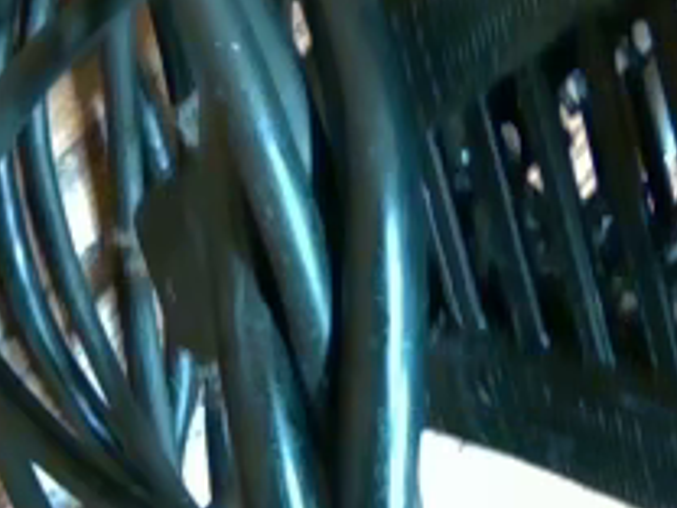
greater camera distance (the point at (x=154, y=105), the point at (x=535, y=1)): the point at (x=154, y=105)
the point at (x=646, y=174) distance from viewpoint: 7.0 cm
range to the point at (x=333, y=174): 7.7 cm
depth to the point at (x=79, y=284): 12.9 cm
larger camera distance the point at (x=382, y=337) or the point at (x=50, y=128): the point at (x=50, y=128)
